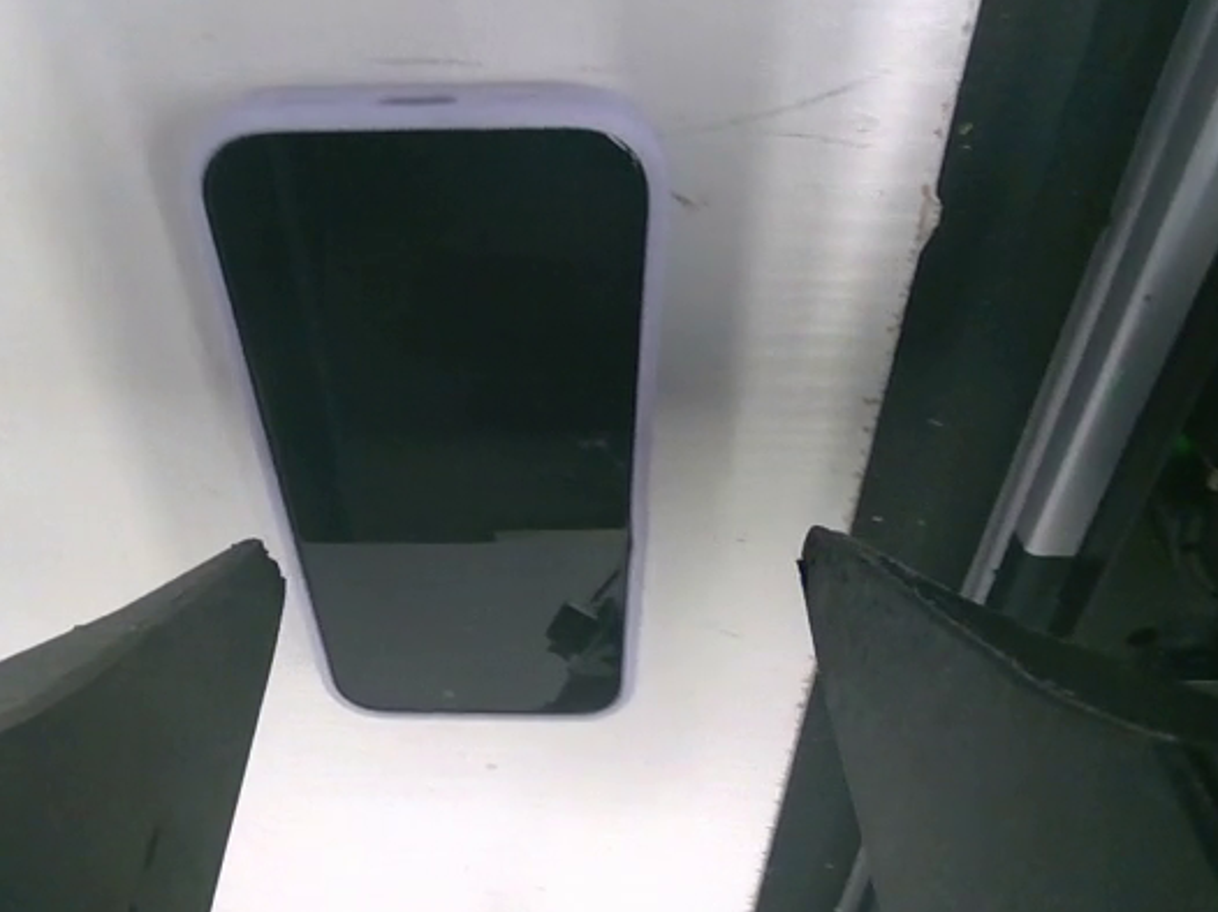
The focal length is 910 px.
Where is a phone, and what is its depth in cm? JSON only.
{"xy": [441, 251], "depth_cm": 14.9}
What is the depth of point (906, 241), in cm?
15.5
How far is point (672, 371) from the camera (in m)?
0.173
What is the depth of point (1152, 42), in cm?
13.6
